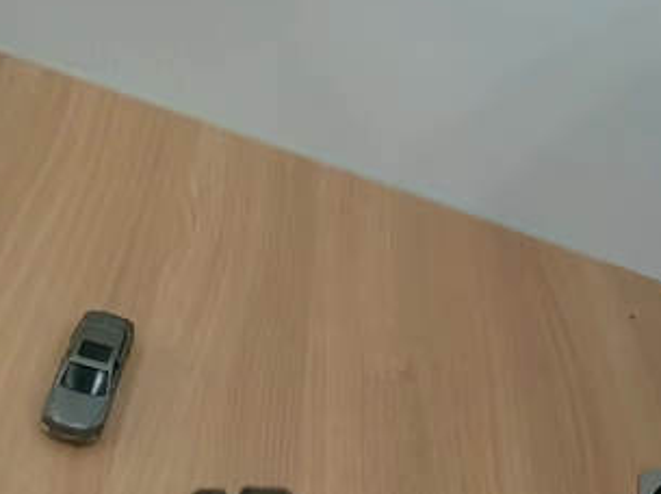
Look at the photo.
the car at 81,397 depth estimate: 14.0 inches
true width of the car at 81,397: 1.0 inches
